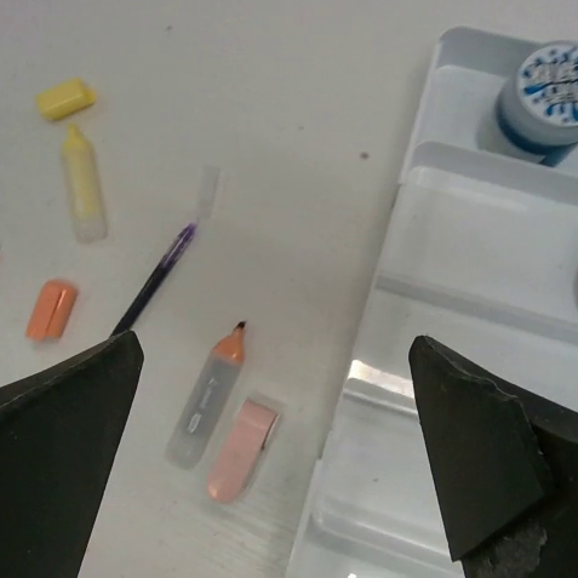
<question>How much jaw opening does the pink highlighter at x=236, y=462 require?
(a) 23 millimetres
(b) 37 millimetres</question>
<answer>a</answer>
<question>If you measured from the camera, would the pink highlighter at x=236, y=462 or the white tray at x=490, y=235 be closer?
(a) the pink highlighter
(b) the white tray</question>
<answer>a</answer>
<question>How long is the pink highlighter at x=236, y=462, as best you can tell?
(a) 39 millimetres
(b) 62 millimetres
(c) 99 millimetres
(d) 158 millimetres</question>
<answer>b</answer>
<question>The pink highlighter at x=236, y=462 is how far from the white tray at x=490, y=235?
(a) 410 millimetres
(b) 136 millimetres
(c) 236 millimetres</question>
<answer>c</answer>
